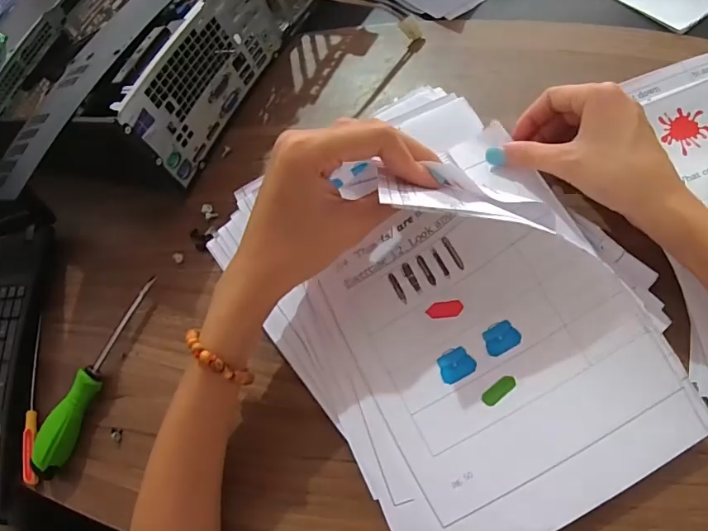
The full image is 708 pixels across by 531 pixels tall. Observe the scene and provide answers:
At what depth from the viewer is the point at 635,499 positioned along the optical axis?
207mm

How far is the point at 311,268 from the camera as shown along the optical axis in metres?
0.25

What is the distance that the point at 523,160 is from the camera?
276 millimetres

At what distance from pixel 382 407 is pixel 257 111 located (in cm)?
26.8

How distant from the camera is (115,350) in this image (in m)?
0.35

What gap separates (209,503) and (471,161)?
0.25 meters

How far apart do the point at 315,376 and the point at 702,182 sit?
0.851 feet

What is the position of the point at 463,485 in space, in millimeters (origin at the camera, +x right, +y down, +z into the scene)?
(52, 108, 231)

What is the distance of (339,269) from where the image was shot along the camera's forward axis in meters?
0.30

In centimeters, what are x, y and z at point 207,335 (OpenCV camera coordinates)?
(-7.5, 3.3, 25.2)

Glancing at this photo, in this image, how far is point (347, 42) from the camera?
0.41 m

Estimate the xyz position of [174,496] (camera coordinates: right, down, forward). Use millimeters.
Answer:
(-100, 114, 236)

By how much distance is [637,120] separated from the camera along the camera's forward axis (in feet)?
0.76

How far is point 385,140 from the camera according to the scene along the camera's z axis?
23.3 centimetres

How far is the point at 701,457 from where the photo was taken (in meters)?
0.21
